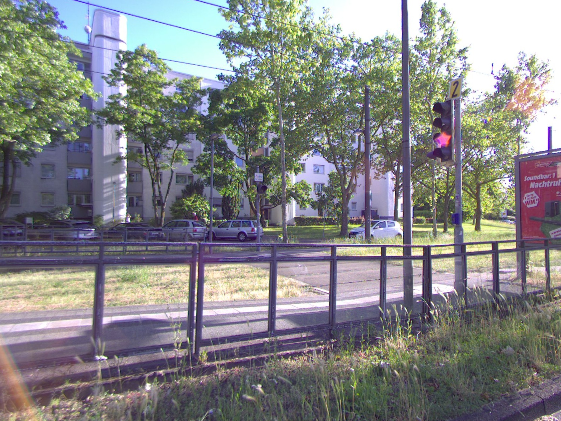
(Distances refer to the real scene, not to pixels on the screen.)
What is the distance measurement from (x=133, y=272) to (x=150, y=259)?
3.14 metres

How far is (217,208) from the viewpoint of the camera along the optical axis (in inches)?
1802

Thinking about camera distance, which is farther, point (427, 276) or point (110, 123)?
point (110, 123)

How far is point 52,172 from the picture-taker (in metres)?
36.9

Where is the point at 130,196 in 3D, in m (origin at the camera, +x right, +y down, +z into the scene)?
(-18.77, -1.66, 44.83)

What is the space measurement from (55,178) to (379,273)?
3855 cm

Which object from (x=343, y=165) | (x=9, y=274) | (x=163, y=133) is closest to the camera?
(x=9, y=274)

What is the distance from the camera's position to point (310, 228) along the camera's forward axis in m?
34.3

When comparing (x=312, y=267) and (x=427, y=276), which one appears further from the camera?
(x=312, y=267)

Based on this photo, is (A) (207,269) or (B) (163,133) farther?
(B) (163,133)

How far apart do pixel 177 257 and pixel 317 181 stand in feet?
148

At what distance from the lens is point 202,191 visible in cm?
4484

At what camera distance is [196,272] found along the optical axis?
8.54 meters

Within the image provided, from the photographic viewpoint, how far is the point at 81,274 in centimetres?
861

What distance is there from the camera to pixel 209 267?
31.5ft

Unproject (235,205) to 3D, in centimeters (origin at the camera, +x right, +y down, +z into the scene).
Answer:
(-541, -59, 4278)

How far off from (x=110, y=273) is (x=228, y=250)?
5.80m

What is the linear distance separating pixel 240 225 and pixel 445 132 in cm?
1876

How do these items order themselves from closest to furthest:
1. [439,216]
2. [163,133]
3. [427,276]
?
1. [427,276]
2. [163,133]
3. [439,216]

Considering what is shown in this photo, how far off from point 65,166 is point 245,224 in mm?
25039

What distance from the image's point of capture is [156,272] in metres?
8.35

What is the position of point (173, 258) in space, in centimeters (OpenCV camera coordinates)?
(-342, 149, 1129)

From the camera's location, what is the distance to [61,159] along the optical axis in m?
37.3
